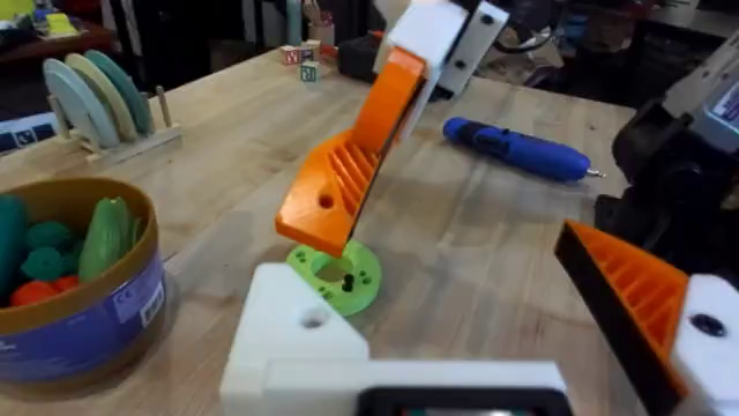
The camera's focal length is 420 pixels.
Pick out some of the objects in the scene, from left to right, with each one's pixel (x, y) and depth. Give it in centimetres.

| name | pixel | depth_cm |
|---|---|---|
| orange toy vegetable | [34, 291] | 27.5 |
| green toy vegetable | [43, 264] | 29.1 |
| green toy vegetable | [56, 235] | 31.4 |
| orange toy vegetable | [66, 283] | 29.2 |
| round cardboard container | [81, 337] | 25.6 |
| green toy vegetable | [111, 230] | 29.1 |
| wooden letter block | [290, 54] | 88.8 |
| wooden letter block | [306, 54] | 89.9 |
| wooden letter block | [308, 71] | 80.9 |
| wooden letter block | [314, 45] | 92.5 |
| green plastic ring | [346, 299] | 35.2 |
| blue electric screwdriver | [559, 162] | 55.6 |

